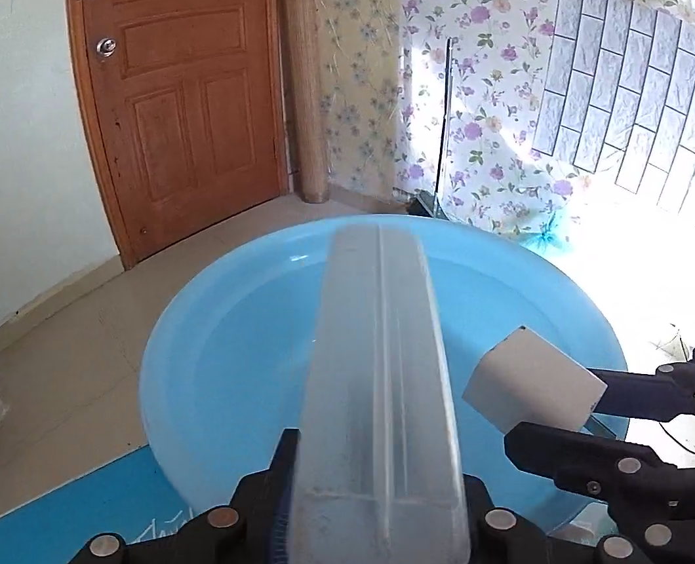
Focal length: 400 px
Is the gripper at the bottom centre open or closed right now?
Partly open, holding a long translucent object
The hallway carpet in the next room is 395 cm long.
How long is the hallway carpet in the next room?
395 cm
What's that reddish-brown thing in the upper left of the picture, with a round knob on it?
A door
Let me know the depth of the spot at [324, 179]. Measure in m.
1.839 m
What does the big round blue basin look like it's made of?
Plastic
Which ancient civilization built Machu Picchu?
The Inca
